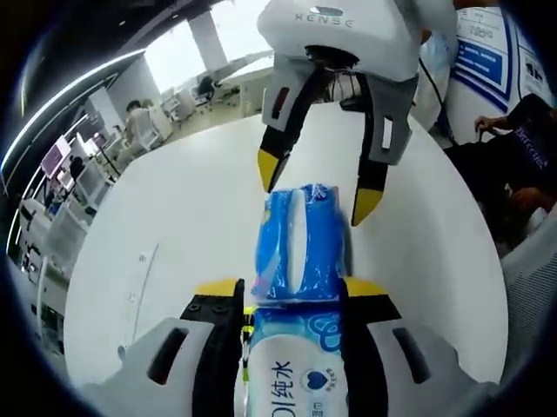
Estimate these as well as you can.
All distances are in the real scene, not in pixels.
Point (x=234, y=174) and point (x=174, y=148) are 37.7 centimetres apart.
Point (x=441, y=247) and point (x=256, y=63) are 303.7 centimetres apart.
Point (x=224, y=189) and point (x=250, y=255) are 14.8 centimetres apart.
Subtracting the depth of point (x=234, y=174) from that of point (x=256, y=63) gives 185.8 centimetres.
